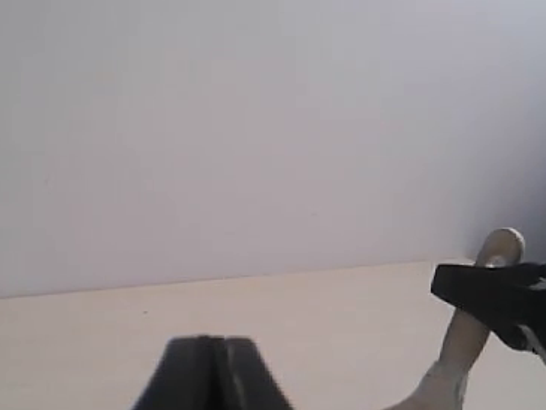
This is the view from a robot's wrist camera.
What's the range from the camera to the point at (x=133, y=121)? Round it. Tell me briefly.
The depth of the point at (x=133, y=121) is 72 cm.
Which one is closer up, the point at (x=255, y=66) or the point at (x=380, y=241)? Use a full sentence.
Between the point at (x=255, y=66) and the point at (x=380, y=241), the one that comes first in depth is the point at (x=255, y=66).
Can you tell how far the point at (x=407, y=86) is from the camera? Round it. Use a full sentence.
The point at (x=407, y=86) appears at a camera distance of 90 cm.
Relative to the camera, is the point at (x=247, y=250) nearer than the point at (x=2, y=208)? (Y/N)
N
